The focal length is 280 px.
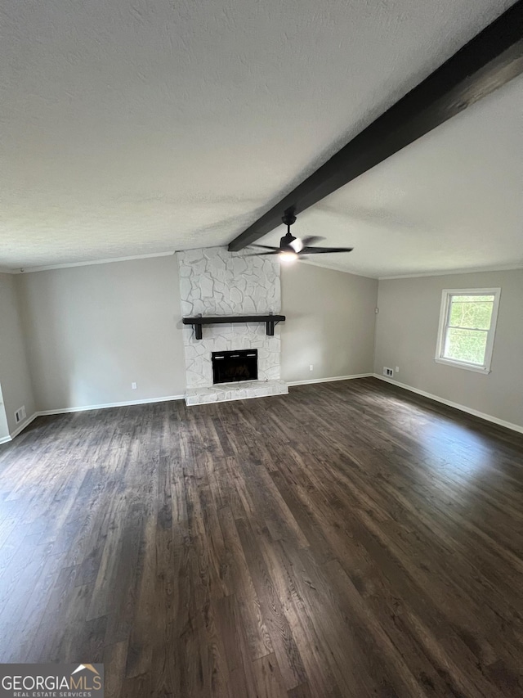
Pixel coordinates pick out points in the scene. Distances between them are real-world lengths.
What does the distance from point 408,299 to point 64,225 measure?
5785mm

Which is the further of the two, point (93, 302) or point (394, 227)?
point (93, 302)

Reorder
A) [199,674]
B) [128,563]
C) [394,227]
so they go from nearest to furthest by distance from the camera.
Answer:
[199,674]
[128,563]
[394,227]

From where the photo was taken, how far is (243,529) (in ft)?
7.92

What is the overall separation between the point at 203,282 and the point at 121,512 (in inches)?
154

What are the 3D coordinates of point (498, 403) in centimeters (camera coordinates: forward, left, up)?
(427, -358, -81)

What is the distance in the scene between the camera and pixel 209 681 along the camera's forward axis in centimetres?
146

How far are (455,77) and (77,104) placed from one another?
1489mm

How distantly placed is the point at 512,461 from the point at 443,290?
116 inches

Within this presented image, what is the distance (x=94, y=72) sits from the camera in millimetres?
935

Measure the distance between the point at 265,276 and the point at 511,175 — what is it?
4.19 m

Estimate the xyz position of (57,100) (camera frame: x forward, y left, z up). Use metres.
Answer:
(1.03, 0.74, 0.90)

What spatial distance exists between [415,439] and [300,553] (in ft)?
8.20

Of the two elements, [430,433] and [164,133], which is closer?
[164,133]

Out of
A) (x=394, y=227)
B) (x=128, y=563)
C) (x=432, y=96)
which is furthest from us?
(x=394, y=227)

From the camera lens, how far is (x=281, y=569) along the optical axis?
206cm

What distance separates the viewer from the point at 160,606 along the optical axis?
182 centimetres

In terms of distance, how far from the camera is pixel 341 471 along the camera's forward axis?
320 cm

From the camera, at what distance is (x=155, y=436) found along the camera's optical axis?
13.4ft

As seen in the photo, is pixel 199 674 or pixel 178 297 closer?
pixel 199 674

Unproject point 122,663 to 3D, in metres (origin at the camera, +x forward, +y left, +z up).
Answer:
(1.53, 0.75, -1.69)

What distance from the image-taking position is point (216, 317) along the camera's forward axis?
5410 mm

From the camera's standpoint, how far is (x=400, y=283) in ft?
19.6
